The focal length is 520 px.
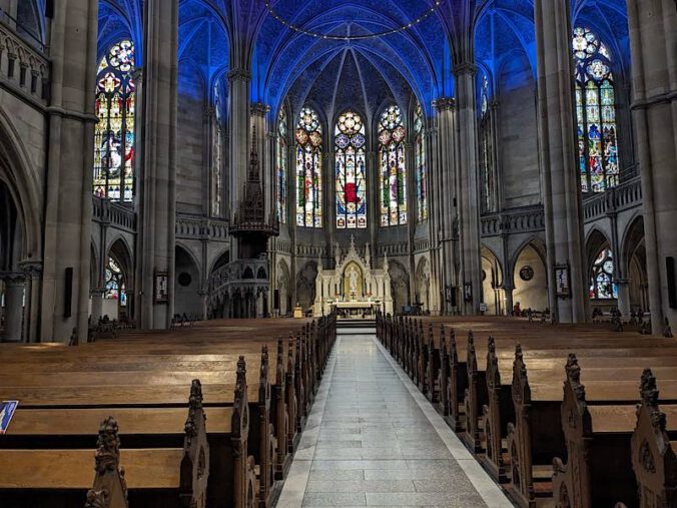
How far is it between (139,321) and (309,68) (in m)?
26.1

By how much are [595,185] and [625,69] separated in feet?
20.0

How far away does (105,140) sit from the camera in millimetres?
27125

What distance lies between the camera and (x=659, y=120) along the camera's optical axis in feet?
34.9

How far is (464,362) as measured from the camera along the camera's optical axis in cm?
675

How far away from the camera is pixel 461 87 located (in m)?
26.2

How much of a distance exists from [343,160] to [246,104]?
1312cm

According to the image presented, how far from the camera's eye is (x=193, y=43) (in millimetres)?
29625

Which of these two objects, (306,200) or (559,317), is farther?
(306,200)

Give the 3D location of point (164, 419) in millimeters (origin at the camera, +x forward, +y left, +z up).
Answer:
(3098, 1031, -980)

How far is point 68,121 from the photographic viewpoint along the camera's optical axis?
11.1 meters

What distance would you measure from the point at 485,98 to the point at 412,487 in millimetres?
30776

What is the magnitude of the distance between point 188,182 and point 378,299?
43.2ft

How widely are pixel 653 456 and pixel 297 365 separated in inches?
190

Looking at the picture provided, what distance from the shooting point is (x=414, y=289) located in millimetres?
35906

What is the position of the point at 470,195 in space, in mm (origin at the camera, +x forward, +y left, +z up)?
(26062, -6572, 2899)

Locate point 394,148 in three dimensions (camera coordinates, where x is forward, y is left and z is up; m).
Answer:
(38.41, -4.09, 7.73)

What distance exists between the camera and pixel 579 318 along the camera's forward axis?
14.6 meters

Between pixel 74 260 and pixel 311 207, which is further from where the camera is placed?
pixel 311 207

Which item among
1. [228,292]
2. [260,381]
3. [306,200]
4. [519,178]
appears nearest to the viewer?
[260,381]

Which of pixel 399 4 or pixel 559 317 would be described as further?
pixel 399 4

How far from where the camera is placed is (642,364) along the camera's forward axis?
4980 mm

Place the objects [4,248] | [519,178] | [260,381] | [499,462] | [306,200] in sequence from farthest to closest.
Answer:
1. [306,200]
2. [519,178]
3. [4,248]
4. [499,462]
5. [260,381]
